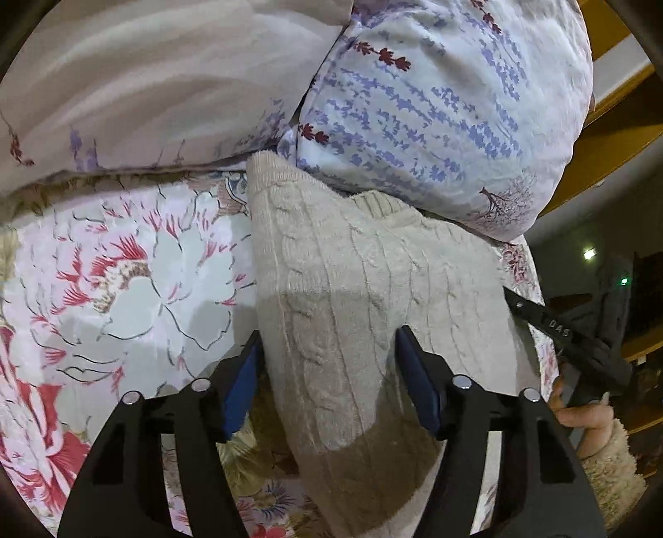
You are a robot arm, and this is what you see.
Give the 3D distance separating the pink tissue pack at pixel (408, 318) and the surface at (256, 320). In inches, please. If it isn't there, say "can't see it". can't see it
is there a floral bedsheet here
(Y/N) Y
